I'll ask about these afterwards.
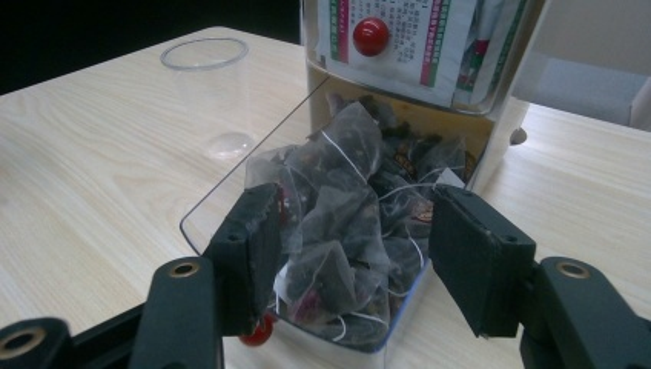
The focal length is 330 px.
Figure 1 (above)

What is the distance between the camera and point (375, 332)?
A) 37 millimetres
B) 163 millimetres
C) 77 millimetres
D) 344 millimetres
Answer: B) 163 millimetres
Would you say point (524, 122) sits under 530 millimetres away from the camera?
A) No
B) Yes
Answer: B) Yes
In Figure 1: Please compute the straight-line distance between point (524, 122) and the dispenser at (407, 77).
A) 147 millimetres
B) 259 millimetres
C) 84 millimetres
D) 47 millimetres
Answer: B) 259 millimetres
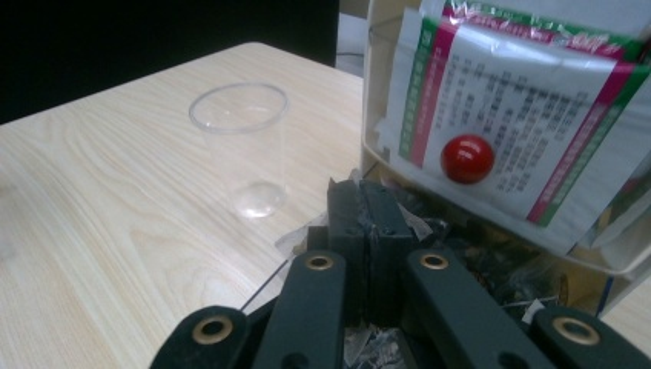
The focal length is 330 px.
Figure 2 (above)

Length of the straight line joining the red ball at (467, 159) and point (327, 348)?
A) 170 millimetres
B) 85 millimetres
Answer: B) 85 millimetres
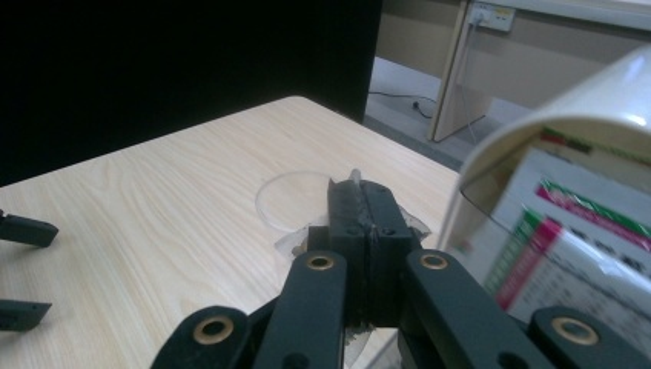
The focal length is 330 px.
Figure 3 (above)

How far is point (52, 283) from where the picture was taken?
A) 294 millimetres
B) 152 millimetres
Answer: A) 294 millimetres
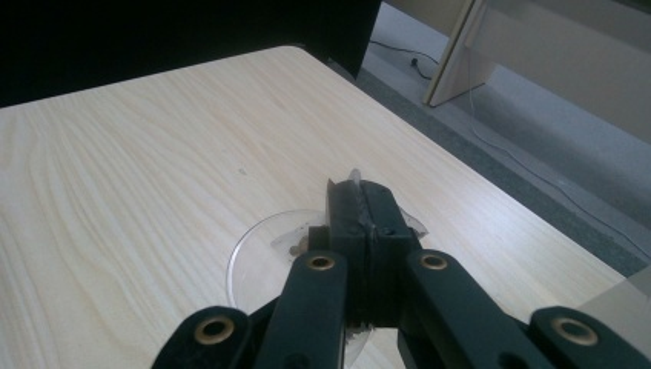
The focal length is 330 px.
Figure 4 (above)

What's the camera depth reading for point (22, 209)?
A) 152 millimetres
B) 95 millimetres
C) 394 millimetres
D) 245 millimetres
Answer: D) 245 millimetres
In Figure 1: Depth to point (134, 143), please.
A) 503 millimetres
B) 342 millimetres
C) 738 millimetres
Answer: B) 342 millimetres
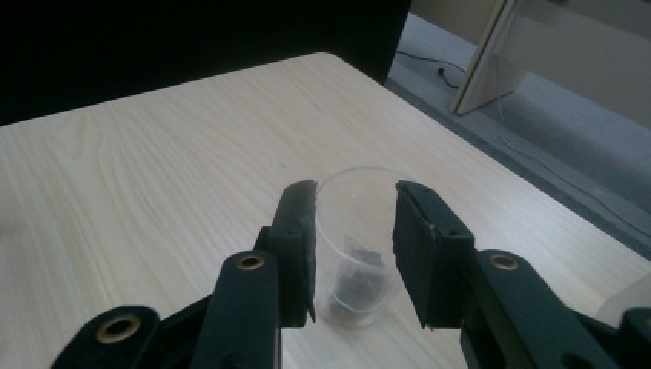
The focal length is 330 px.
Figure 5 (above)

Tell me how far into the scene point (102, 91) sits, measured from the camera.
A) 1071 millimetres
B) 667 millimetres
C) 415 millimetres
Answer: B) 667 millimetres
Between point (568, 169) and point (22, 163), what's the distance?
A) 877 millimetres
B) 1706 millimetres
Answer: B) 1706 millimetres
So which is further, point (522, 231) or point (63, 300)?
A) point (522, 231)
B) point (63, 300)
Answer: A) point (522, 231)
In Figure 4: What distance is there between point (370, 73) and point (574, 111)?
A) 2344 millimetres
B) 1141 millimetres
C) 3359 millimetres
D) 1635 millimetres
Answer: B) 1141 millimetres
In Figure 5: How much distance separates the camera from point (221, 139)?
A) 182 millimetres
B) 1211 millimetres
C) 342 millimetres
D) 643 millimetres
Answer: C) 342 millimetres
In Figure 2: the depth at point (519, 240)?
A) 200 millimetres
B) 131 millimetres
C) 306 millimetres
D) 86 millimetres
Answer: B) 131 millimetres
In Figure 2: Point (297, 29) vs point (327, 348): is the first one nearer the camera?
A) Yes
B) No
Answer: B) No
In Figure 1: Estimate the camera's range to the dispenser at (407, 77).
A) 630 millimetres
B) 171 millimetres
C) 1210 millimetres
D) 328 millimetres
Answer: B) 171 millimetres
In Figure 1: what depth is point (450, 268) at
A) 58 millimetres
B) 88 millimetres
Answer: B) 88 millimetres
